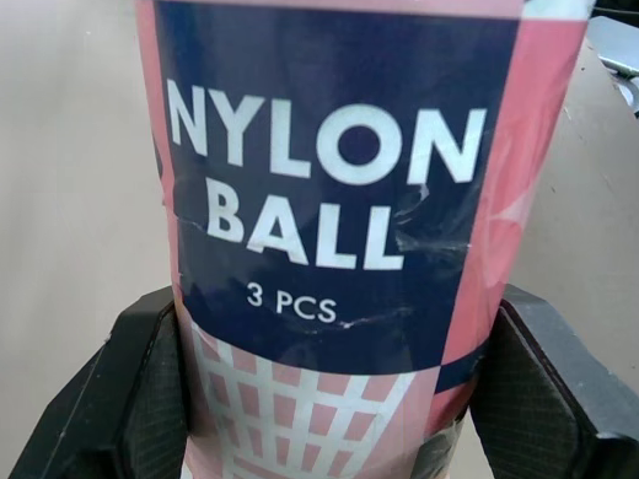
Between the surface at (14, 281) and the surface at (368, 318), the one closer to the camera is the surface at (368, 318).
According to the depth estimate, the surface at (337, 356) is 6 centimetres from the camera.
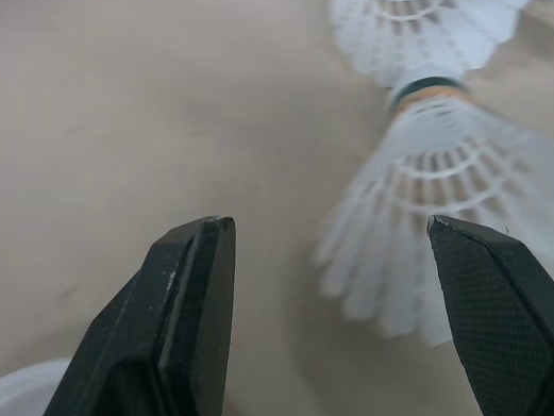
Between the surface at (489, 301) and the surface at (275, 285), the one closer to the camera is the surface at (489, 301).
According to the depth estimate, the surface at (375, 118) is 14 centimetres from the camera.
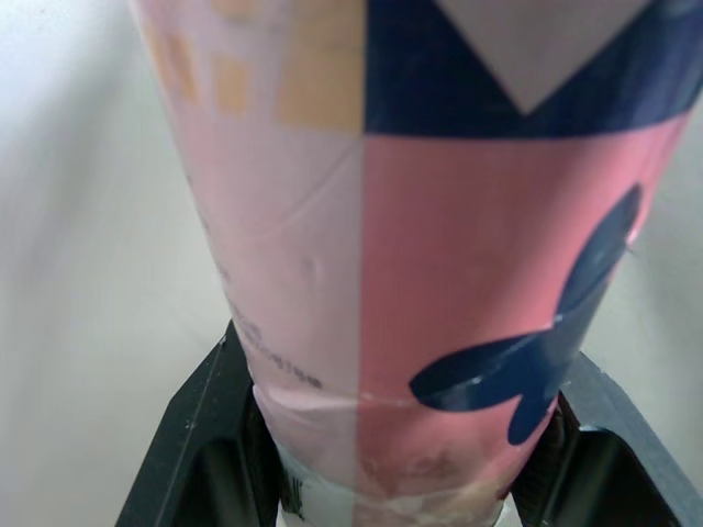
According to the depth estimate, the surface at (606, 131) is 4 centimetres from the camera.
